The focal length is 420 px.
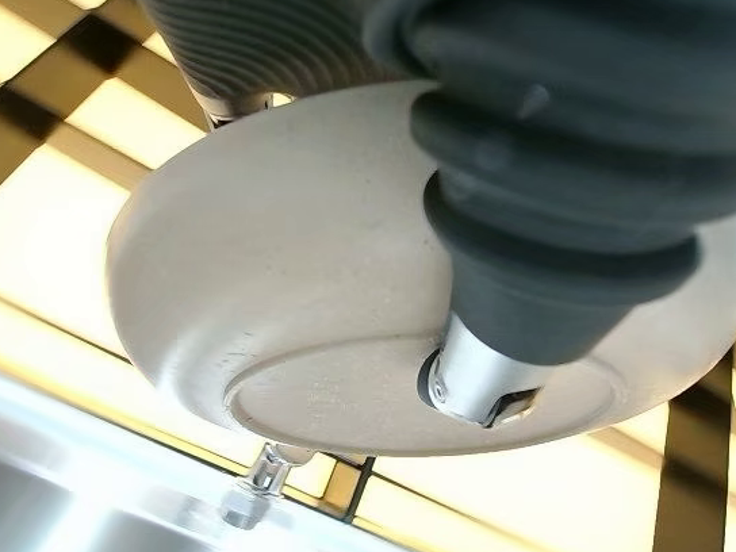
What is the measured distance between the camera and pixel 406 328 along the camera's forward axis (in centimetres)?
11.4

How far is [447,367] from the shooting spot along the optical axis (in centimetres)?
10.7

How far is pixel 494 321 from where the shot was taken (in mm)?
82

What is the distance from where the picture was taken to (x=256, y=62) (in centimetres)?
8.7

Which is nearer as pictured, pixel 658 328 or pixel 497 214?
pixel 497 214

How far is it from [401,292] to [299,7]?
62mm

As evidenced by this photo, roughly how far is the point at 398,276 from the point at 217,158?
0.048 meters

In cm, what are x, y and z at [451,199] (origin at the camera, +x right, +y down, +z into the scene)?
(1.3, -1.2, 6.8)

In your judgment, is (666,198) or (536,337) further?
(536,337)

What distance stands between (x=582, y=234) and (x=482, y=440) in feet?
0.494

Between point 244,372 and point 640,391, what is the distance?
13.2 centimetres

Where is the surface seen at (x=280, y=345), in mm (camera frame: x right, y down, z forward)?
(-25, 20, 118)

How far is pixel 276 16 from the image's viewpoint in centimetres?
7.5

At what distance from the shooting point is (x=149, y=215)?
3.91 inches

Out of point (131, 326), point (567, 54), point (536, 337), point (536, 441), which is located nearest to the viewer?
point (567, 54)

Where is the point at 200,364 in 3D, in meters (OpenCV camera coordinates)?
(-0.050, 0.026, 0.124)

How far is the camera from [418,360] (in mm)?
128

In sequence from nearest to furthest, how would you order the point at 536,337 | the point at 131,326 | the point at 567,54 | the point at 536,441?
the point at 567,54
the point at 536,337
the point at 131,326
the point at 536,441

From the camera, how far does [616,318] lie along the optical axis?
7.6cm

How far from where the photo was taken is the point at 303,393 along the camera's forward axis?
0.143 meters

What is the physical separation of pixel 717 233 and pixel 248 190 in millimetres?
109

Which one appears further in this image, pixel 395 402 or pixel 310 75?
pixel 395 402

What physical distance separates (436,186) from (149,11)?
62 mm
